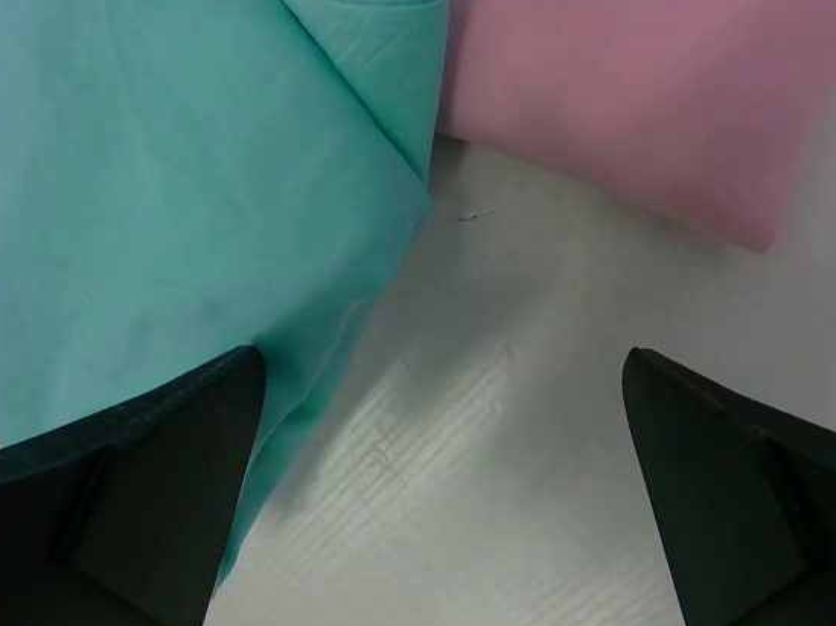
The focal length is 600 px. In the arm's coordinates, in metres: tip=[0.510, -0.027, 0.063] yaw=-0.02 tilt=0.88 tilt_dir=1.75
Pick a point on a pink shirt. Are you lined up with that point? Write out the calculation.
Pink shirt: pixel (676, 51)
Where the gripper would land if lowered vertically: (471, 330)
Offset right in the image: about 0.062 m
Offset up in the image: about 0.082 m
Image right, in the arm's axes = (cos(yaw), sin(yaw)) = (cos(-0.02), sin(-0.02)) = (1.000, -0.020)
Image up, in the arm's axes = (-sin(yaw), cos(yaw)) = (0.020, 1.000)
Move = offset right * image right + offset up * image up = 0.062 * (1.000, -0.020) + 0.082 * (0.020, 1.000) = (0.064, 0.081) m
New position = tip + move = (0.510, -0.027) + (0.064, 0.081) = (0.574, 0.054) m
Distance to move = sqrt(0.064^2 + 0.081^2) = 0.103 m
Lined up (within 0.02 m)? 0.103 >= 0.02, so no
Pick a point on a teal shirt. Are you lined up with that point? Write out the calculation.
Teal shirt: pixel (157, 174)
Where the gripper would land if lowered vertically: (471, 330)
Offset right in the image: about -0.079 m
Offset up in the image: about 0.047 m
Image right, in the arm's axes = (cos(yaw), sin(yaw)) = (cos(-0.02), sin(-0.02)) = (1.000, -0.020)
Image up, in the arm's axes = (-sin(yaw), cos(yaw)) = (0.020, 1.000)
Move = offset right * image right + offset up * image up = -0.079 * (1.000, -0.020) + 0.047 * (0.020, 1.000) = (-0.078, 0.049) m
New position = tip + move = (0.510, -0.027) + (-0.078, 0.049) = (0.432, 0.022) m
Distance to move = sqrt((-0.078)^2 + 0.049^2) = 0.092 m
Lined up (within 0.02 m)? 0.092 >= 0.02, so no
